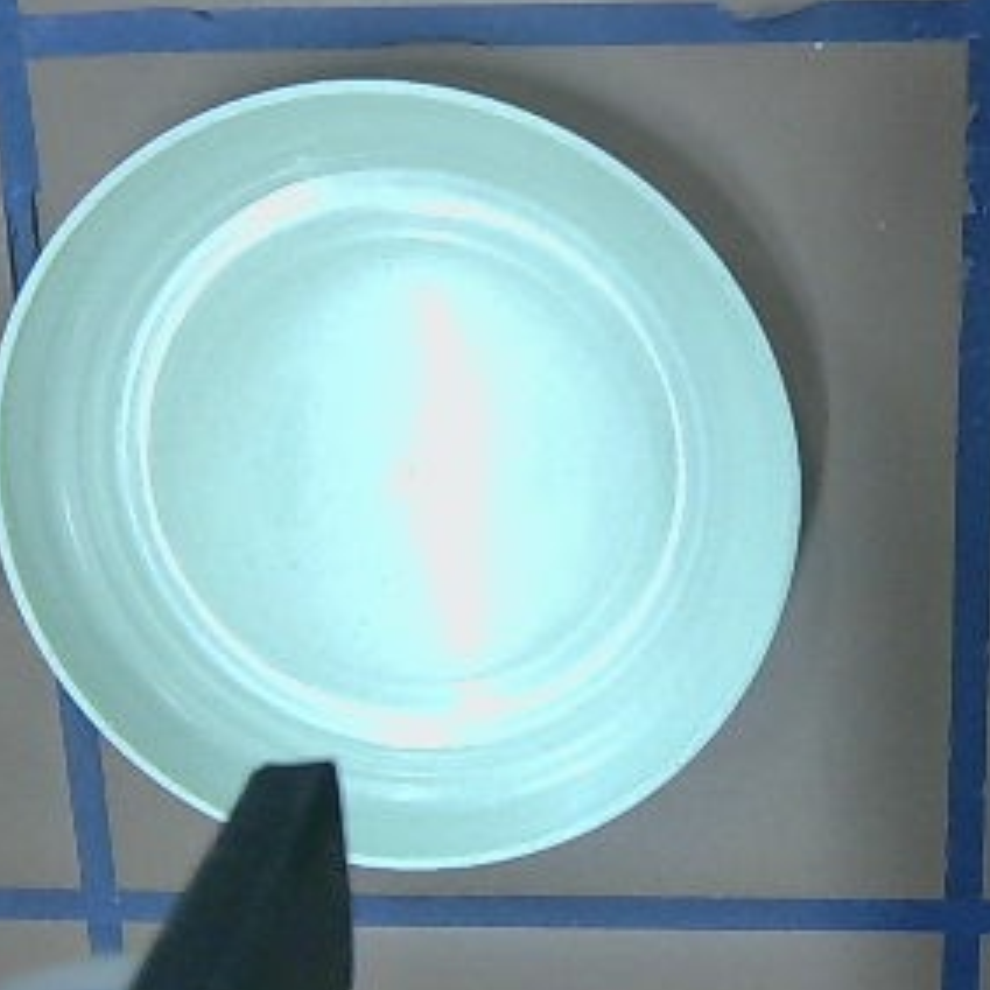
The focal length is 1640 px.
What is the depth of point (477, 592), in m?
0.424
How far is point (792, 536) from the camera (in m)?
0.397
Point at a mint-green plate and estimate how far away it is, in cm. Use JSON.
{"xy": [397, 446], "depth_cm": 41.5}
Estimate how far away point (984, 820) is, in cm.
44.0
